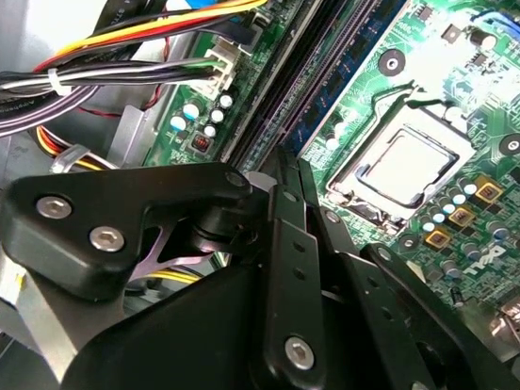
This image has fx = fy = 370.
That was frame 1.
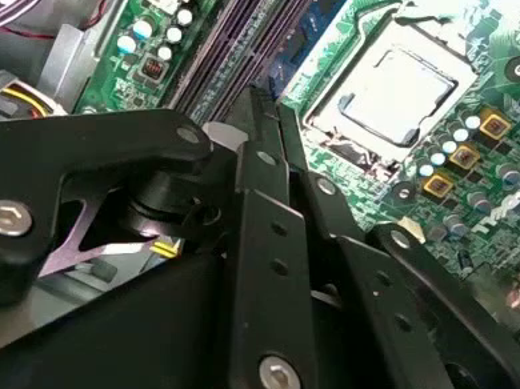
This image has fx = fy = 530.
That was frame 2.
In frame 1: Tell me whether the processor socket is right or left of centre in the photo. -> Right
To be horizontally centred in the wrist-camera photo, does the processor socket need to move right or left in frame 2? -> Left
